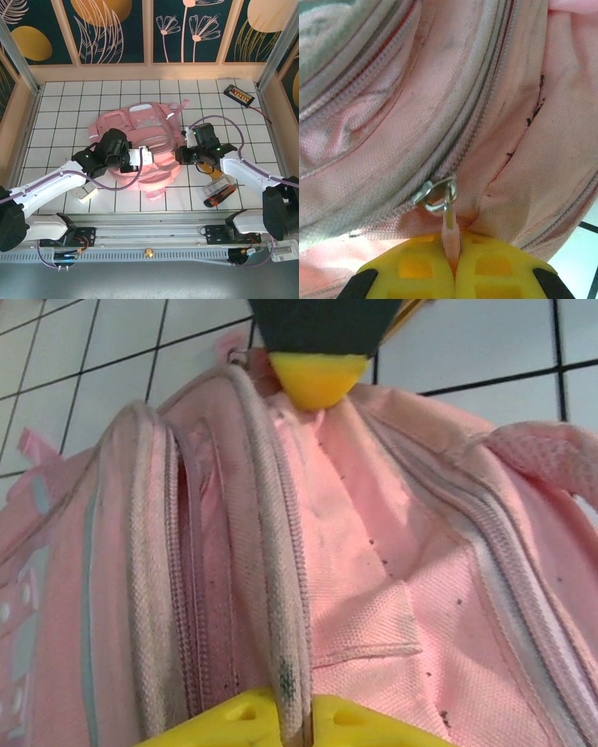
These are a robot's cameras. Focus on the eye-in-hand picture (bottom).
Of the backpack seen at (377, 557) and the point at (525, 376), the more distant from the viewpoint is the point at (525, 376).
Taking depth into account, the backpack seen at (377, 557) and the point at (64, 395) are 42.4 cm apart.
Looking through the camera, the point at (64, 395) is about 46.3 cm away.
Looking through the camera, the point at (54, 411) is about 46.2 cm away.
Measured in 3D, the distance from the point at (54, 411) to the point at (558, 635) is 47.7 cm.
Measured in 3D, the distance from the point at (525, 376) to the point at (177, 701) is 25.0 cm.
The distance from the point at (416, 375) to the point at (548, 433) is 15.5 cm.
